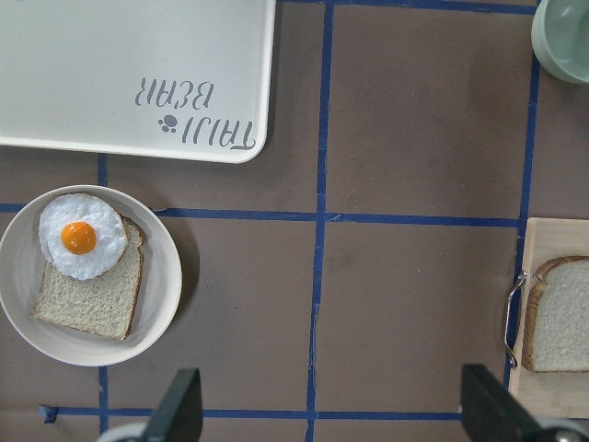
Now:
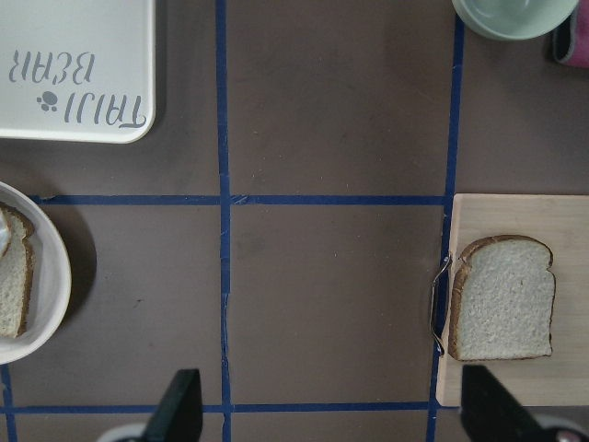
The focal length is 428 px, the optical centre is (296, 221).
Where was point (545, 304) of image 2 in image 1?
out of view
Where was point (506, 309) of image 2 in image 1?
[577, 324]
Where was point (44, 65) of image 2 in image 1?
[168, 92]
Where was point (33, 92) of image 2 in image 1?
[156, 115]
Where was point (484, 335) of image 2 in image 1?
[556, 348]
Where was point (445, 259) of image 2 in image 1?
[520, 276]
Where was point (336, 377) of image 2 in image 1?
[414, 386]
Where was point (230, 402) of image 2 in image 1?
[314, 409]
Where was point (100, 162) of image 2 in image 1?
[211, 179]
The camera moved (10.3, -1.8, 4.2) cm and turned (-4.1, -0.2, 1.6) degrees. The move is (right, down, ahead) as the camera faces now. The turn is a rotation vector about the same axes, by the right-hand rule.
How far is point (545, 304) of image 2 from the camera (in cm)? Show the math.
In image 1: out of view, so can't triangulate
Estimated depth ≈ 44.8 cm
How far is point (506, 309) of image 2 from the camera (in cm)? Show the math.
In image 1: (577, 324)
Lens distortion: small
Without the rotation = (577, 324) rotated by (4.1, 0.2, -1.6) degrees = (578, 285)
Shift in x = 578 - 506 = 72 px
Pixels from centre = 578 - 296 = 282 px
Depth = (focal length · move right - pixels from centre · move ahead) / shift = (428 · 10.3 - 282 · 4.2) / 72 = (4408.4 - 1184.4) / 72 = 3224 / 72 = 44.8 cm
